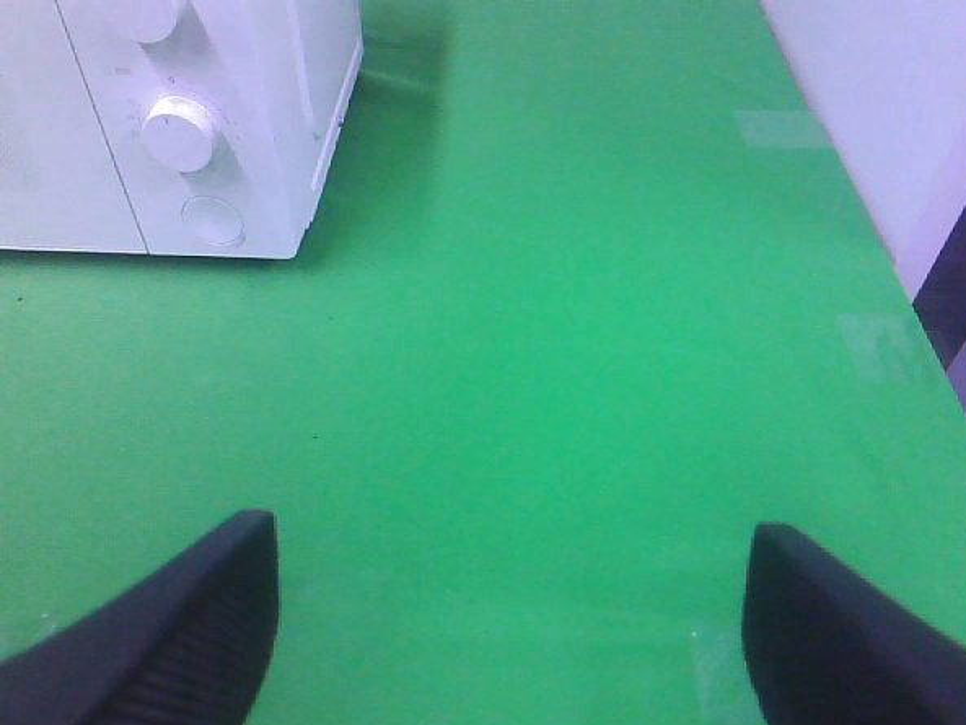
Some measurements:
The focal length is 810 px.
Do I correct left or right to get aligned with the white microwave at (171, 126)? Should be left.
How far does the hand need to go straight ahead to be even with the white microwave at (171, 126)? Looks like 34.3 centimetres.
